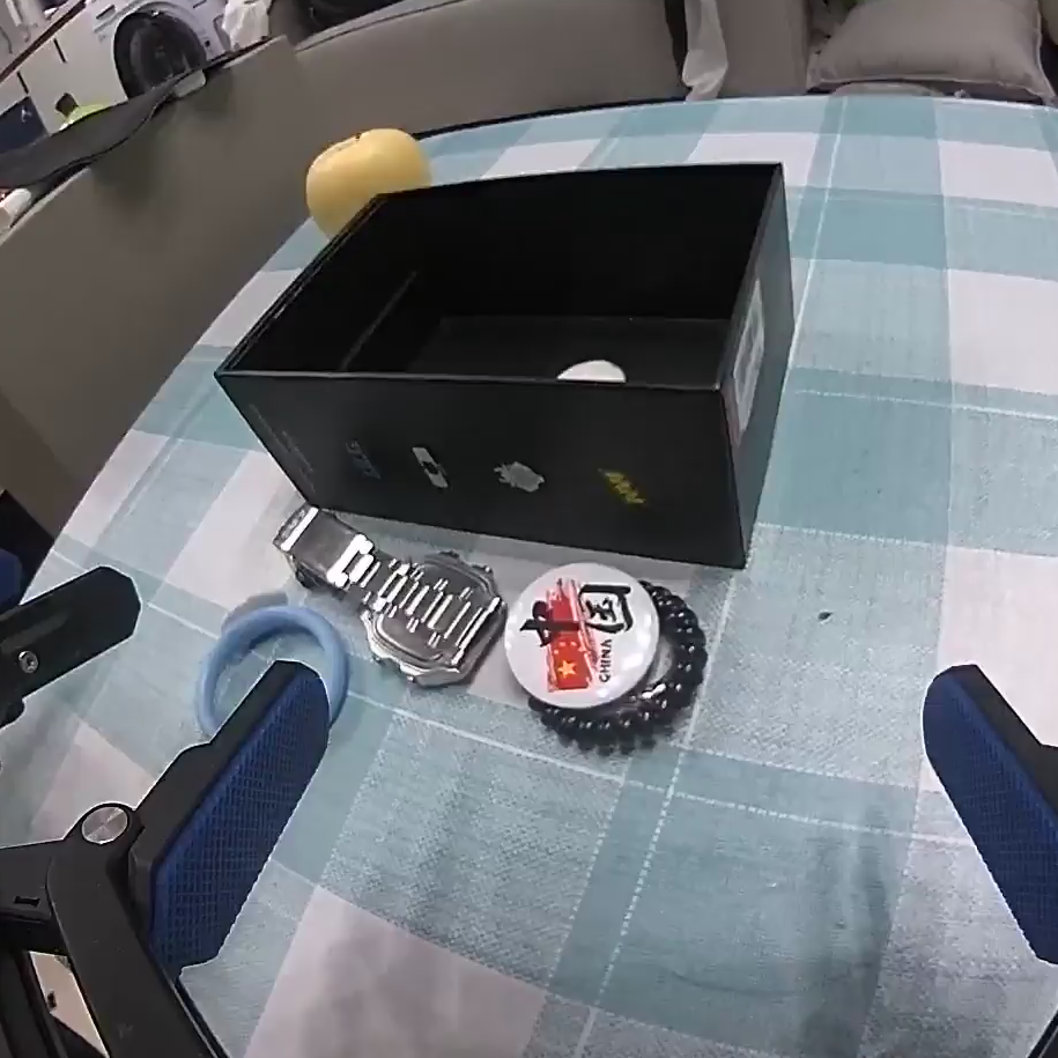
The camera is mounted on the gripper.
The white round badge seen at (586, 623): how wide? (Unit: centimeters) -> 4.2cm
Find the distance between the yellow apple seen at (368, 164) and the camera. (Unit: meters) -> 0.345m
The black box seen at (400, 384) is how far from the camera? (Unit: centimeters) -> 18.6cm
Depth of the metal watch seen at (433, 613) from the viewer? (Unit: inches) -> 7.8in
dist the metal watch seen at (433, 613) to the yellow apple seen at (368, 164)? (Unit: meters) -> 0.267m
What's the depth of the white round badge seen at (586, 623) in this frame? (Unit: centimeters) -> 18.7cm
